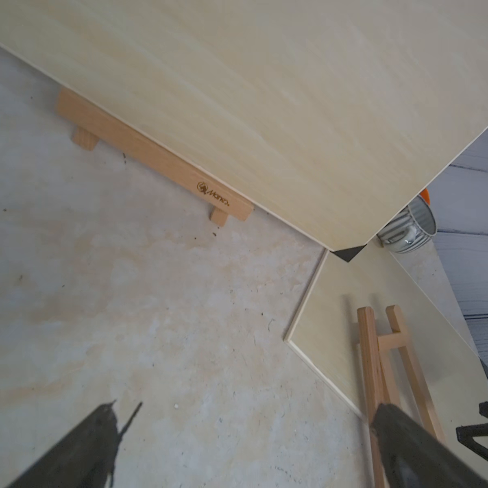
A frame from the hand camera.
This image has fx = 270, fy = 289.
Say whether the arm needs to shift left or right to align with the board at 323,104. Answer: right
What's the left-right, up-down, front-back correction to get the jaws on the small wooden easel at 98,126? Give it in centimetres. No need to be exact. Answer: left by 12 centimetres, up by 8 centimetres, forward by 20 centimetres
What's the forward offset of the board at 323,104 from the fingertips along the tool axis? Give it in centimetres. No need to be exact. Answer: around 20 centimetres
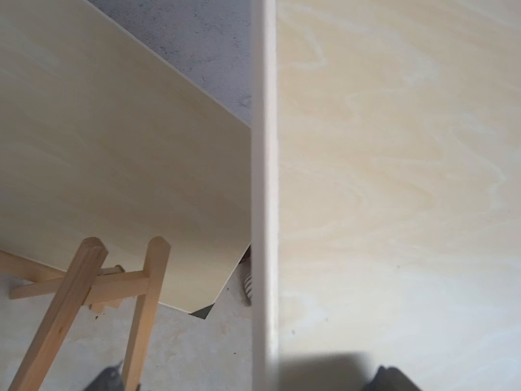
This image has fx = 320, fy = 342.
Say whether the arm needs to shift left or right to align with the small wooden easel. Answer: left
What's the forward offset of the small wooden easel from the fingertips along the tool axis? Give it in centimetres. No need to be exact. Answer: around 15 centimetres
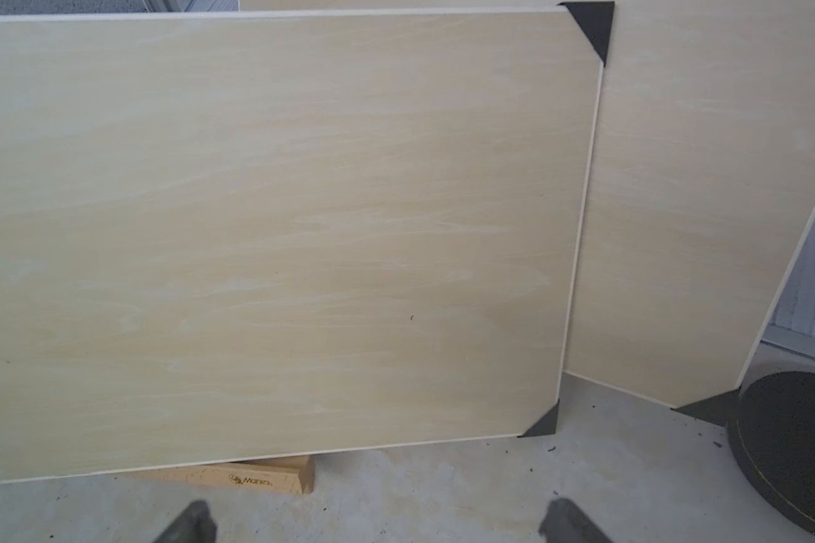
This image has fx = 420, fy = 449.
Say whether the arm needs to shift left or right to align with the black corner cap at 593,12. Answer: right
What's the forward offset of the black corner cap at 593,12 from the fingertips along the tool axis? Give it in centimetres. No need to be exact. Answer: around 20 centimetres
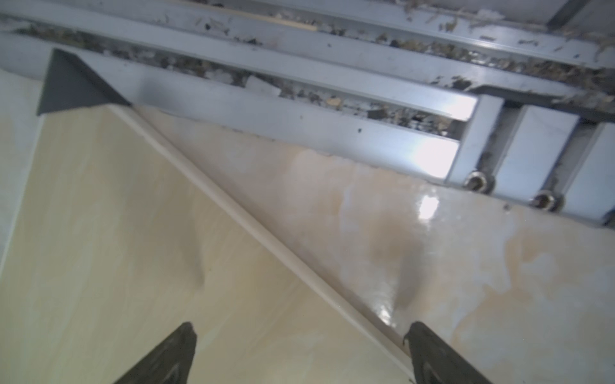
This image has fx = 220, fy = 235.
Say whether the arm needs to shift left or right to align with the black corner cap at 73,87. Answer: left
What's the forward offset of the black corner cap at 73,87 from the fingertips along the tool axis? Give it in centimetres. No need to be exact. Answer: around 4 centimetres
